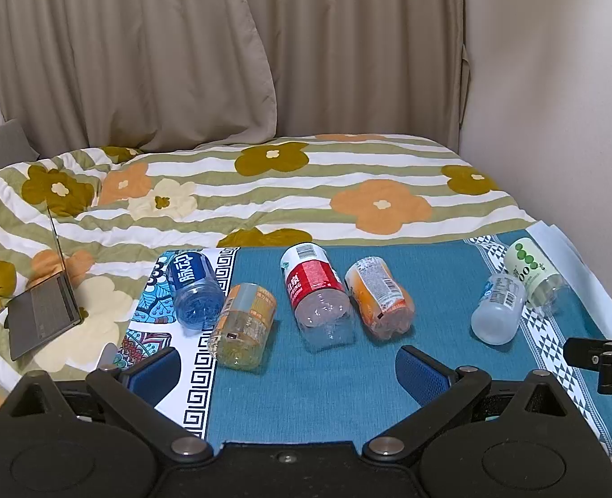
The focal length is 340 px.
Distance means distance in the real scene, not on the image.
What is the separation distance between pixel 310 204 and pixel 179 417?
725 mm

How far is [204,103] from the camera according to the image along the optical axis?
128.8 cm

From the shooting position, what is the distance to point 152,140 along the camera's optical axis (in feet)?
4.740

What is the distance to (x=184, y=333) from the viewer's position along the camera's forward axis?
380 millimetres

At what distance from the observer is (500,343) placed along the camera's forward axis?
1.099 feet

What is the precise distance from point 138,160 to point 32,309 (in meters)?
0.790

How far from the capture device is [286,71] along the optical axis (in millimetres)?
1296

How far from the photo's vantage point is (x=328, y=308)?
1.146ft

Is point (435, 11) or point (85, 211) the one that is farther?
point (435, 11)

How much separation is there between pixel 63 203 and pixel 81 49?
2.402 feet

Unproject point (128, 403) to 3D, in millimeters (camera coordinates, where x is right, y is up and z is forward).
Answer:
(-45, -38, 70)

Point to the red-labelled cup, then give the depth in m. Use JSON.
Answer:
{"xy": [317, 292], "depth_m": 0.353}

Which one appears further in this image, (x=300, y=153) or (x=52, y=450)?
(x=300, y=153)

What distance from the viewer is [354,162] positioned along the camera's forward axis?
112.1 centimetres

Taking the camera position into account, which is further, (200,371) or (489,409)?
(200,371)

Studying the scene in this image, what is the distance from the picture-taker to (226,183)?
3.484 ft

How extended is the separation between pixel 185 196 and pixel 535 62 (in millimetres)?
1287

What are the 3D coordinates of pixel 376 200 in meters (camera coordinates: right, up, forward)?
(0.204, 0.139, 0.947)
